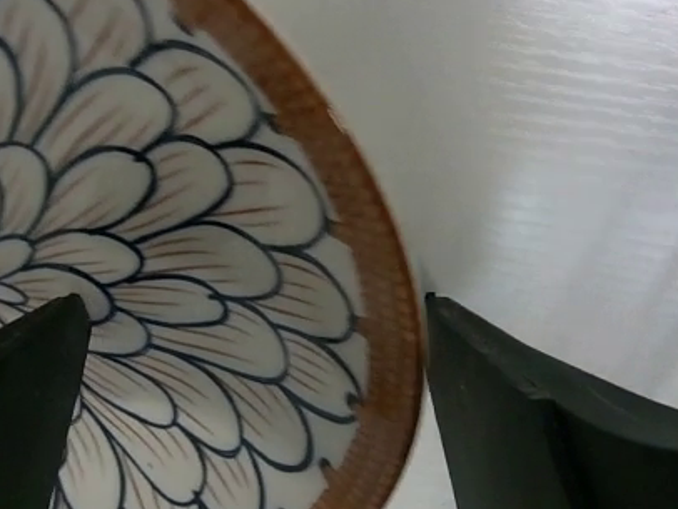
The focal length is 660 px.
Give me the range from the camera to the spot at (22, 207). Answer: about 0.133 m
If you measured from the camera, would the spot at (663, 37) or the spot at (273, 381) be closer? Answer: the spot at (663, 37)
What is the Euclidean distance between the spot at (296, 37) and the spot at (533, 207)? Answer: about 0.059 m
Looking at this photo, what's the depth of the spot at (533, 207)? Answer: about 0.136 m
Which is farther away in this picture, the spot at (75, 172) or the spot at (526, 481)? Answer: the spot at (75, 172)
Straight-line distance, the spot at (75, 172) to the spot at (22, 207)? Answer: about 0.017 m
